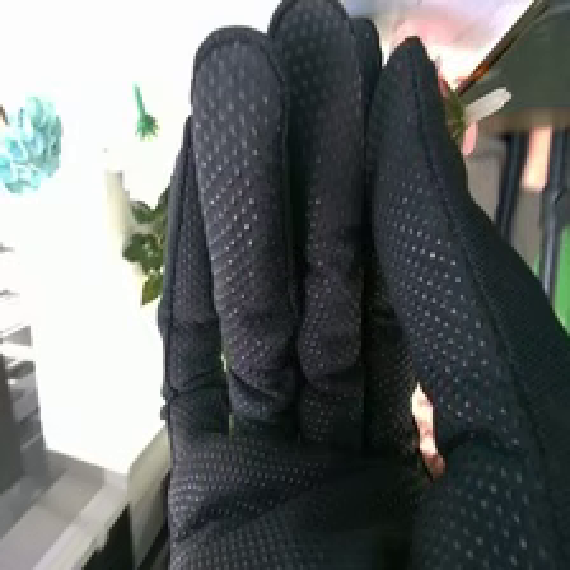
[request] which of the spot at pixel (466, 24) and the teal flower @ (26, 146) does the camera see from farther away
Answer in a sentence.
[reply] The teal flower @ (26, 146) lies farther out.
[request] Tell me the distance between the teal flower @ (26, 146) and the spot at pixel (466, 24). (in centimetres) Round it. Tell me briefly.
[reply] Straight line: 22 centimeters.
